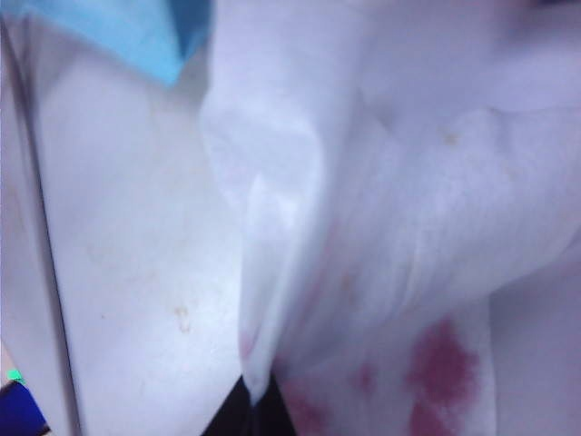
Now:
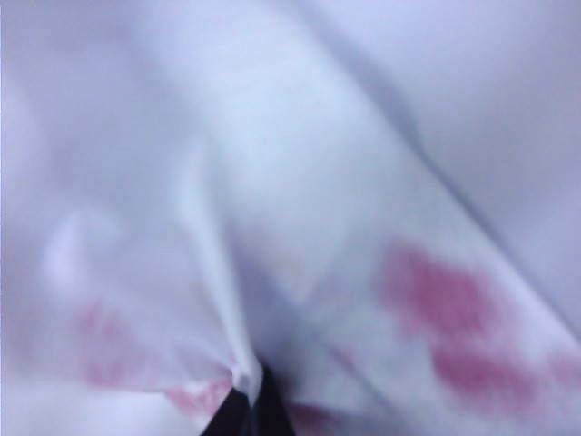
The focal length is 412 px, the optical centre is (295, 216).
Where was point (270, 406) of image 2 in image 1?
on the gripper
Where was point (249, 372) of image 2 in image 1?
moved
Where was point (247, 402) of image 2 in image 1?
on the gripper
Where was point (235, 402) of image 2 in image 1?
on the gripper
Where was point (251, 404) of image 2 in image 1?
on the gripper
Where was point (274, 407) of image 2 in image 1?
on the gripper
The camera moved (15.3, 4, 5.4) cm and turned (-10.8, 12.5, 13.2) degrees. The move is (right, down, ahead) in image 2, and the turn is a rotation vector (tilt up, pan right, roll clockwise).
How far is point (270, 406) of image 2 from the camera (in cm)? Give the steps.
In image 1: it moves with the camera, so can't triangulate
Depth ≈ 8.2 cm
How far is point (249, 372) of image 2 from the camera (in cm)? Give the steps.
In image 1: it moved, so can't triangulate
Depth ≈ 9.4 cm
